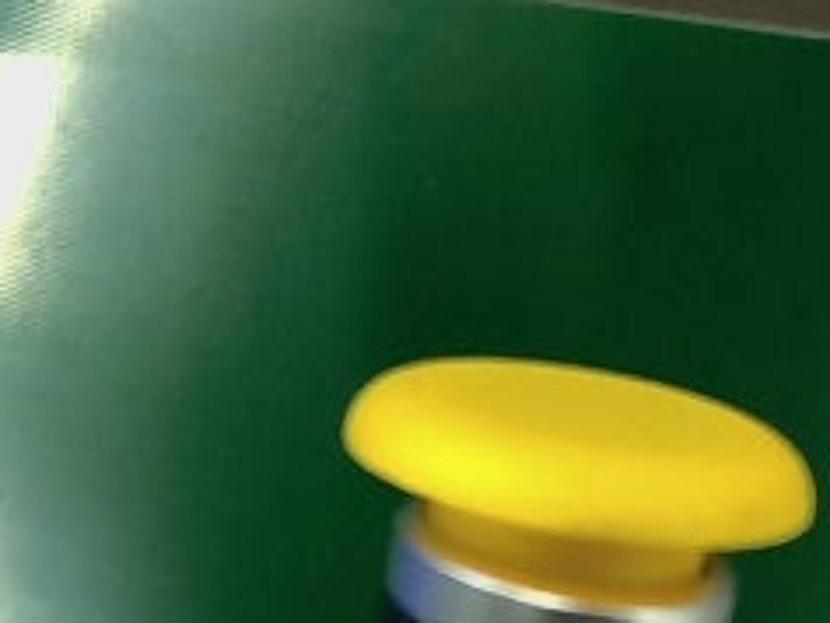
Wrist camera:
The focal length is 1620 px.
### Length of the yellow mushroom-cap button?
42 millimetres.

